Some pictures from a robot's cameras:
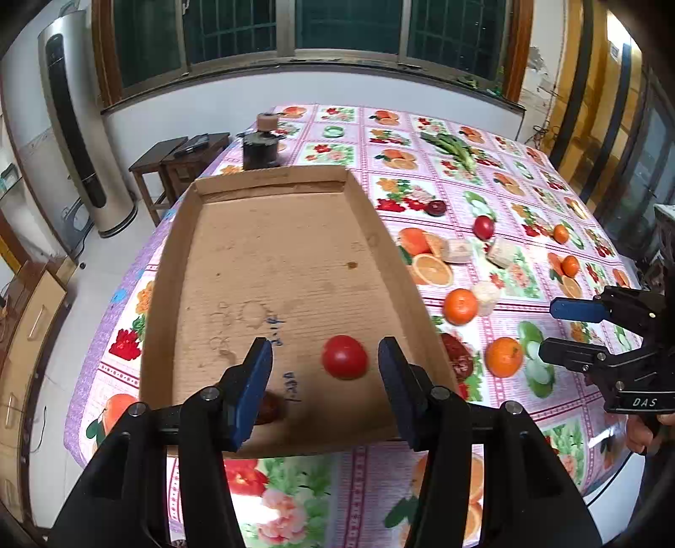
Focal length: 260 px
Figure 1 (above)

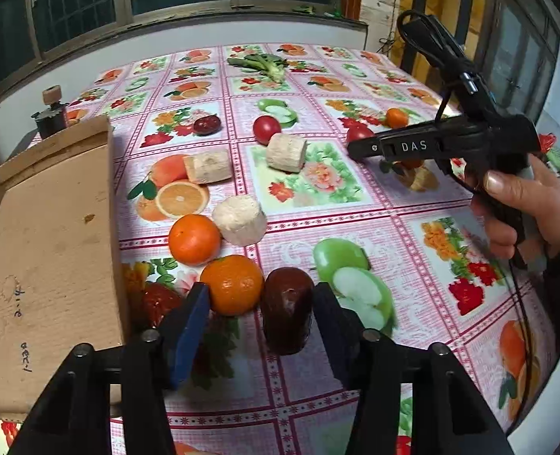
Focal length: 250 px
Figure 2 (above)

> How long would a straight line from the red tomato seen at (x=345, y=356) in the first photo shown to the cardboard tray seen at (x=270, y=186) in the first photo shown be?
~245 millimetres
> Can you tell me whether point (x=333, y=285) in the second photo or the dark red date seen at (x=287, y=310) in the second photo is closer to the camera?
the dark red date seen at (x=287, y=310) in the second photo
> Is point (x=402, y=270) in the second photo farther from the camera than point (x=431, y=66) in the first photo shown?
no
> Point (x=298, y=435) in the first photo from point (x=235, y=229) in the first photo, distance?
~222 millimetres
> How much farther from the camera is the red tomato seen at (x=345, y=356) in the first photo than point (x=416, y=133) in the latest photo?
30 millimetres
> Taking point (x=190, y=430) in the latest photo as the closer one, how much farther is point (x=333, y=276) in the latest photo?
~70 millimetres
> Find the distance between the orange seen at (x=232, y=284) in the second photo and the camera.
~120 millimetres
